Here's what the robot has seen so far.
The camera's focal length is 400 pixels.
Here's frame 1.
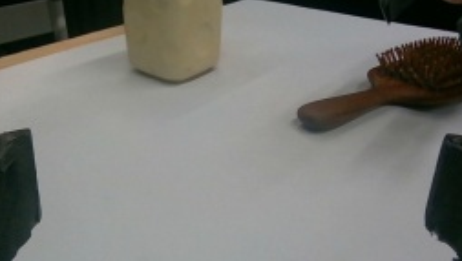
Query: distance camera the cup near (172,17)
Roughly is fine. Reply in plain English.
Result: The range from the camera to the cup near (172,17) is 36 cm.
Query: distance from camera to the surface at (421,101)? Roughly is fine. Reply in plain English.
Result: Along the camera's viewing axis, the surface at (421,101) is 37 cm out.
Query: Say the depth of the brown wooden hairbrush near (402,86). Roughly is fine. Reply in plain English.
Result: The distance from the camera to the brown wooden hairbrush near (402,86) comes out to 38 cm.
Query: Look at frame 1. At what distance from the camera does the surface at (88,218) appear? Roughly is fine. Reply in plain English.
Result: The surface at (88,218) lies at roughly 23 cm from the camera.
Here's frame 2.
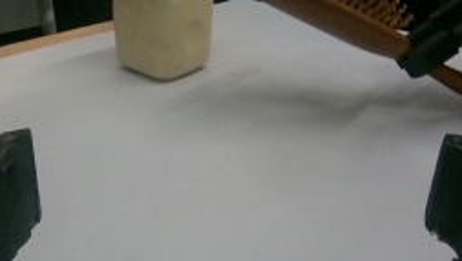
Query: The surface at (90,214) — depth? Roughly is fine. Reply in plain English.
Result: Along the camera's viewing axis, the surface at (90,214) is 23 cm out.
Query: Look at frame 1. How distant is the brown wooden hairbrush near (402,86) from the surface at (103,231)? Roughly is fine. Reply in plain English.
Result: The surface at (103,231) and the brown wooden hairbrush near (402,86) are 30 cm apart.
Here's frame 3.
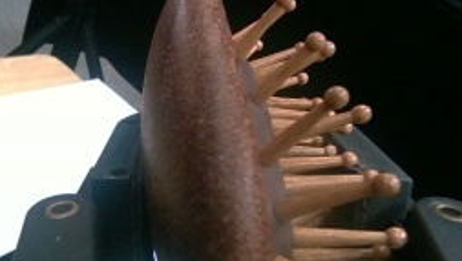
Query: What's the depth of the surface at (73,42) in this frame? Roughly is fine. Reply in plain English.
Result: The photo places the surface at (73,42) at a depth of 141 cm.
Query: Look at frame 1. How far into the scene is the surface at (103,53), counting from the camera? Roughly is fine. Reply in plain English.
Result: The depth at the surface at (103,53) is 48 cm.
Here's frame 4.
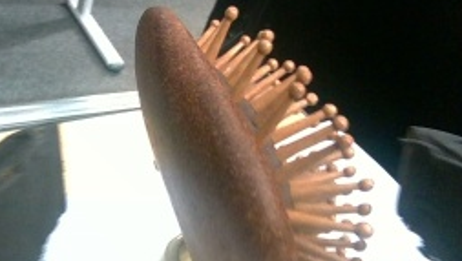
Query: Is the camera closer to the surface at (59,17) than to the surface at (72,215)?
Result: No
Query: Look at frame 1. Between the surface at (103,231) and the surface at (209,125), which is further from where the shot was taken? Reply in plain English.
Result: From the camera's viewpoint, the farther of the surface at (209,125) and the surface at (103,231) is the surface at (209,125).
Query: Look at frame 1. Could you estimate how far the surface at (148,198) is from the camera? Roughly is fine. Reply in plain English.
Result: In camera coordinates, the surface at (148,198) has a depth of 25 cm.
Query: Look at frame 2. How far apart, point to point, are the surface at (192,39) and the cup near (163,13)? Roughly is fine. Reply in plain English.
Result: Straight-line distance, the surface at (192,39) to the cup near (163,13): 5 cm.
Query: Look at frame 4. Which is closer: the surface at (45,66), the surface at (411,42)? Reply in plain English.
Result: Weighing the surface at (45,66) against the surface at (411,42) for camera distance, the nearer is the surface at (411,42).
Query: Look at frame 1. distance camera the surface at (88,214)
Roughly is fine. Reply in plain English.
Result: Seen from the camera, the surface at (88,214) lies at a depth of 23 cm.
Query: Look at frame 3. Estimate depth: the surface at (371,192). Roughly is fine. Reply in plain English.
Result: Looking through the camera, the surface at (371,192) is about 8 cm away.
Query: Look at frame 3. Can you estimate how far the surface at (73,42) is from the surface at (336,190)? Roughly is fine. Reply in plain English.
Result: Measured in 3D, the distance from the surface at (336,190) to the surface at (73,42) is 150 cm.
